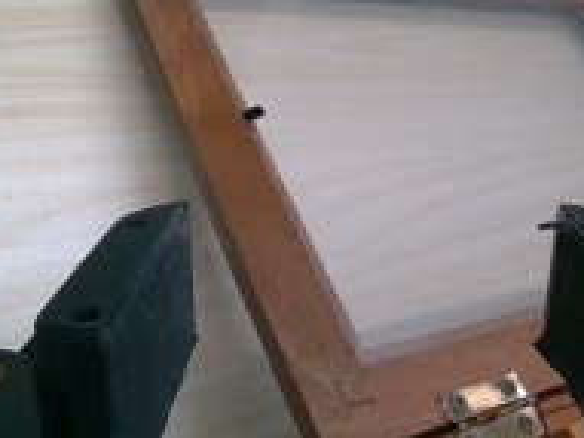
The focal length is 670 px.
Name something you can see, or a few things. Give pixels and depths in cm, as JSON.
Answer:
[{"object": "hinge", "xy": [487, 408], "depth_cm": 14.9}]

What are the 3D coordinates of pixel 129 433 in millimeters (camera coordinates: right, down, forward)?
(-18, 24, 74)

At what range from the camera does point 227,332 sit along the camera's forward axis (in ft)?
0.619

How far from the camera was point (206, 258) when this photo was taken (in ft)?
0.646

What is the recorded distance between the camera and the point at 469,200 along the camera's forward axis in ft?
0.823

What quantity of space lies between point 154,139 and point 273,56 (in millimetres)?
61

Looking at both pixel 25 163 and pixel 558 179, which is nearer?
pixel 25 163

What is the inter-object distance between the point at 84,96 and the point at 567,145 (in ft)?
0.674

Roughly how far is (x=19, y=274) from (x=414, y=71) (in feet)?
0.572

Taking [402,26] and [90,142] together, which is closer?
[90,142]

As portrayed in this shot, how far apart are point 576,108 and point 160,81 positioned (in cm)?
20.8

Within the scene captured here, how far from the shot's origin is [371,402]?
0.142 metres

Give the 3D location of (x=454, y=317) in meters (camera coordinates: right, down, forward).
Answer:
(0.054, 0.033, 0.220)

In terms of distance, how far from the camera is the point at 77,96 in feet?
0.680

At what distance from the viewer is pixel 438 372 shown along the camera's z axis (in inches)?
5.97

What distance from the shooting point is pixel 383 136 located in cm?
25.0

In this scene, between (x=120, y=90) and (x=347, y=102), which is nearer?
(x=120, y=90)

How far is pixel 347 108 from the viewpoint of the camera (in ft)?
0.817
